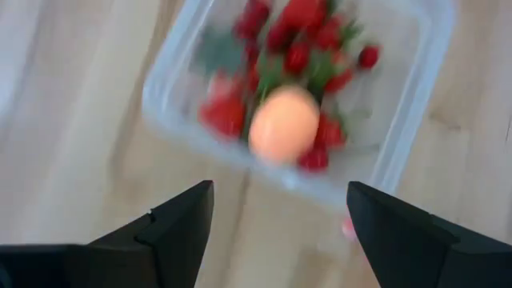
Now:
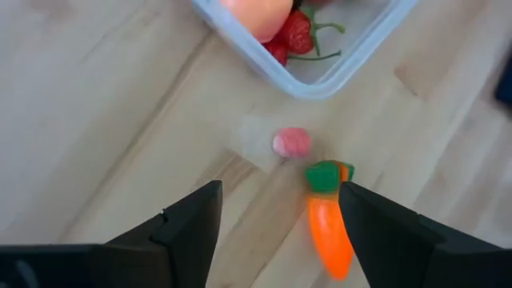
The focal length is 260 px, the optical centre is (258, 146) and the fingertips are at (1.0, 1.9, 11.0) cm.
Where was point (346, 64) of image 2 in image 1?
[394, 156]
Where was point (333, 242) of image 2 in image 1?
out of view
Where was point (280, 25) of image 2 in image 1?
[312, 138]
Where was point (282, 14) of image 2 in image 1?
[311, 129]
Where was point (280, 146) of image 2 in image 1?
[349, 230]
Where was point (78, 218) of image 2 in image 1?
out of view
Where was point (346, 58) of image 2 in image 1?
[391, 150]
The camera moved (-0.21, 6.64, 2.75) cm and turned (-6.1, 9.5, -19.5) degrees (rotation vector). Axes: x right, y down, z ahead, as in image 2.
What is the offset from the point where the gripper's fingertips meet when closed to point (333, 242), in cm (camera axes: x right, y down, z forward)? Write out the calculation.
Match in image 1: out of view, so can't triangulate
Depth ≈ 19.8 cm
Right of the camera = (x - centre x) * depth / focal length = (333 - 258) * 19.8 / 260 = 5.7 cm
Down from the camera = (y - centre y) * depth / focal length = (242 - 146) * 19.8 / 260 = 7.3 cm
Offset = (right, down, depth) - fingertips = (5.7, 7.3, 19.8) - (1.0, 1.9, 11.0) = (4.7, 5.4, 8.8) cm
If I closed now, would that point be between the fingertips? no
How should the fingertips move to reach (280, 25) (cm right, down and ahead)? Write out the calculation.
Match in image 1: (312, 138)
Lens distortion: small
Without the rotation = (312, 138) rotated by (6.1, -9.5, 19.5) degrees = (273, 122)
Shift in y = 122 - 25 = 97 px
Pixels from centre = 122 - 146 = -24 px
Depth = (focal length * move down - pixels from centre * move ahead) / shift = (260 * 6.64 - (-24) * 2.75) / 97 = (1726.4 - (-66)) / 97 = 1792.4 / 97 = 18.5 cm
Right of the camera = (x - centre x) * depth / focal length = (280 - 258) * 18.5 / 260 = 1.6 cm
Down from the camera = (y - centre y) * depth / focal length = (25 - 146) * 18.5 / 260 = -8.6 cm
Offset = (right, down, depth) - fingertips = (1.6, -8.6, 18.5) - (1.0, 1.9, 11.0) = (0.6, -10.5, 7.5) cm
If I closed now, would that point be between the fingertips? no
